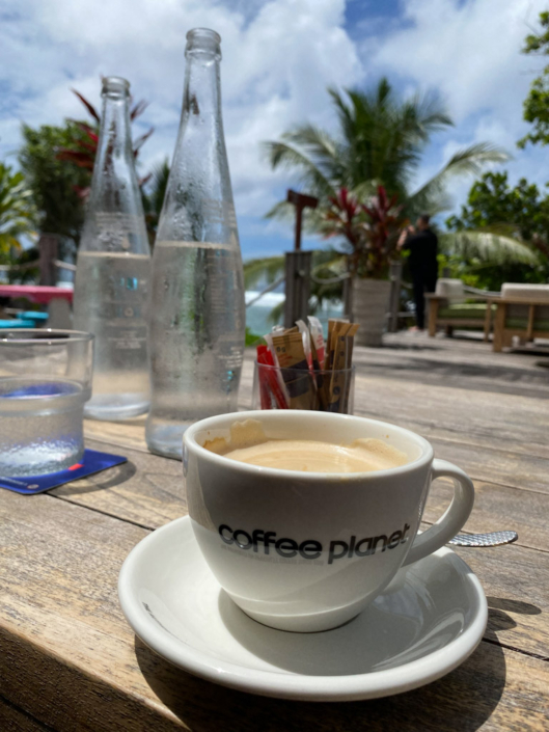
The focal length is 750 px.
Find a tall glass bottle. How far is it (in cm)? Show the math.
Location: (196, 268)
Edges: (177, 455), (206, 31)
Span in pixels = √((206 - 177)² + (455 - 31)²) = 425 px
Physical span ≈ 30.7 cm
Distance = focal length × physical span / span in pixels = 750 × 30.7 / 425 = 54.2 cm
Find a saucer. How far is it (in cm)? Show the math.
Location: (293, 659)
Edges: (121, 606), (479, 641)
Span in pixels = √((479 - 121)² + (641 - 606)²) = 360 px
Physical span ≈ 15.6 cm
Distance = focal length × physical span / span in pixels = 750 × 15.6 / 360 = 32.5 cm
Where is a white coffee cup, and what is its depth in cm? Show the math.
Location: (312, 518)
Edges: (192, 520), (468, 514)
Span in pixels = √((468 - 192)² + (520 - 514)²) = 276 px
Physical span ≈ 11.9 cm
Distance = focal length × physical span / span in pixels = 750 × 11.9 / 276 = 32.3 cm
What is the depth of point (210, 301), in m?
0.537
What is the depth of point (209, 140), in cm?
55.8
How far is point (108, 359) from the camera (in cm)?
63.0
